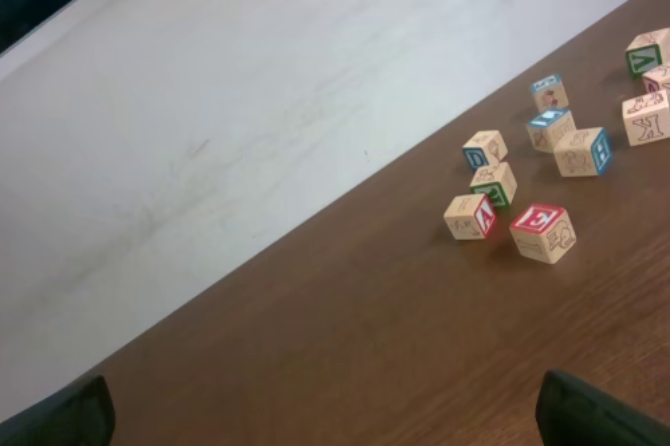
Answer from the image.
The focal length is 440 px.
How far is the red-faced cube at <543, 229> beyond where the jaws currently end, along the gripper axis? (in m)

0.212m.

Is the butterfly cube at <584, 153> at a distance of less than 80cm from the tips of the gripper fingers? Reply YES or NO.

YES.

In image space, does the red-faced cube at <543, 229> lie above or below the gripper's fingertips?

Above.

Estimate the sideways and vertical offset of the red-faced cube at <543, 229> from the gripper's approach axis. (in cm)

Right: 15.4cm and down: 5.6cm.

